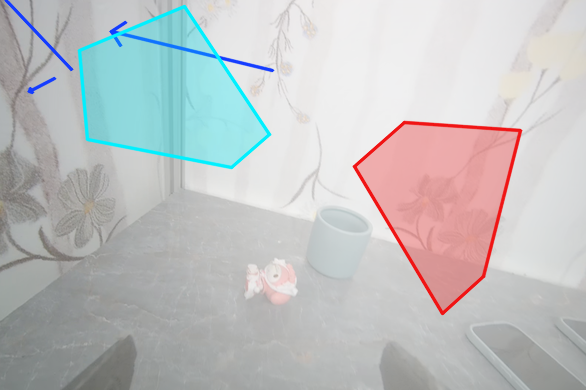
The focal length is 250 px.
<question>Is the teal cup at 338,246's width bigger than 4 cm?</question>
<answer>yes</answer>
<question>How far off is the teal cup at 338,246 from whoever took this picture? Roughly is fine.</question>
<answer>32 cm</answer>
